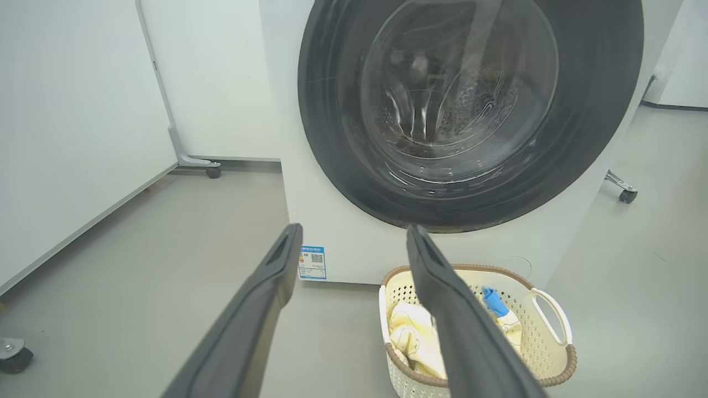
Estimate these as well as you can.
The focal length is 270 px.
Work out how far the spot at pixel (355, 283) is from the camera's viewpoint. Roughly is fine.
That's 0.67 meters.
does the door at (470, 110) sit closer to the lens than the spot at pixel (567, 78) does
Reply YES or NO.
NO
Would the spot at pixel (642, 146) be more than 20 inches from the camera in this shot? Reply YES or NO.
YES
